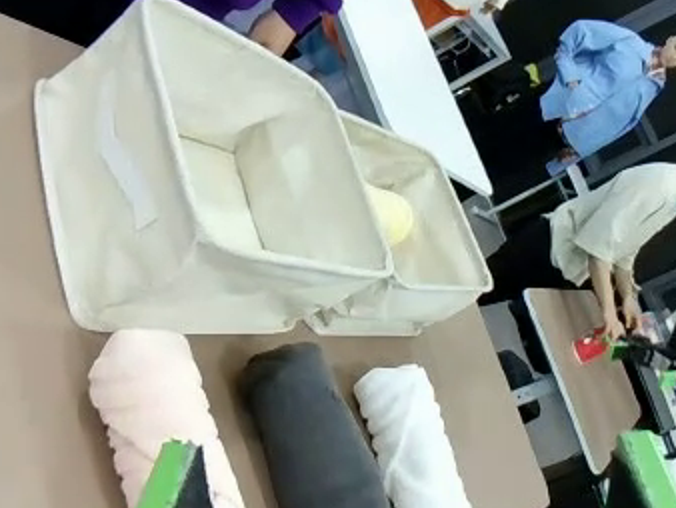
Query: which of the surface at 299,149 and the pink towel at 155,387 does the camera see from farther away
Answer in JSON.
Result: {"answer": "surface at 299,149"}
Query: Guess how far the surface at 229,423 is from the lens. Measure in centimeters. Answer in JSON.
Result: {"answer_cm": 59.4}
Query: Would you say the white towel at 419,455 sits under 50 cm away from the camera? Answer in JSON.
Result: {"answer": false}
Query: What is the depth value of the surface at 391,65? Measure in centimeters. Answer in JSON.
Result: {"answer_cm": 146.3}
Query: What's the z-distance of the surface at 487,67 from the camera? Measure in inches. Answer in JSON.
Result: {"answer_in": 129.2}
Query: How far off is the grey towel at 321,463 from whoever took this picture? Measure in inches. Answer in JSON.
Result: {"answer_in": 22.4}
